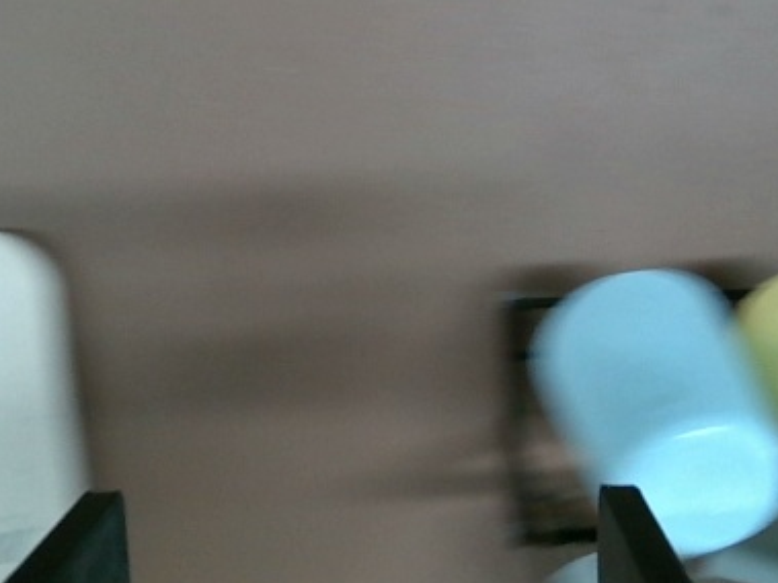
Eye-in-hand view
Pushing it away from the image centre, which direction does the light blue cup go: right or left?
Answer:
right
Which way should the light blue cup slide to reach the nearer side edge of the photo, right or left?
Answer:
right
